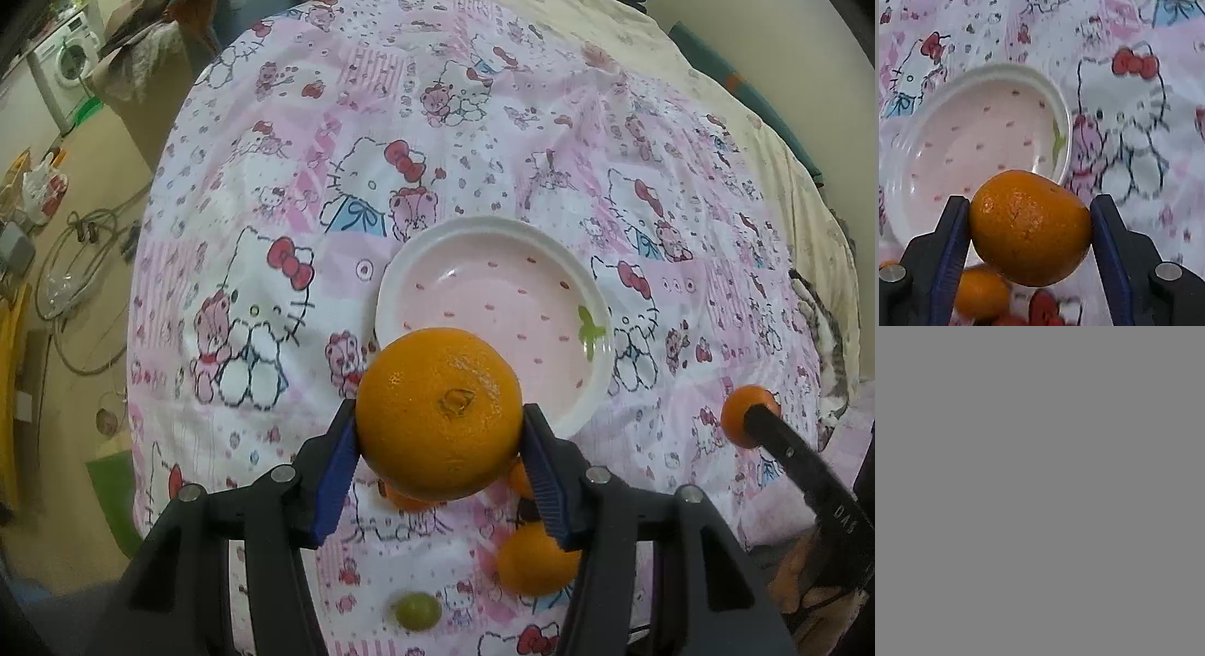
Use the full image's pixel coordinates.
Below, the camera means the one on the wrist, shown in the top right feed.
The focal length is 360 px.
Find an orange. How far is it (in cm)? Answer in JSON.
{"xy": [1029, 226], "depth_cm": 10.9}
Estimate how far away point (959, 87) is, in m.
0.367
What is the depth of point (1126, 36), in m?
0.307
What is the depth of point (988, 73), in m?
0.356
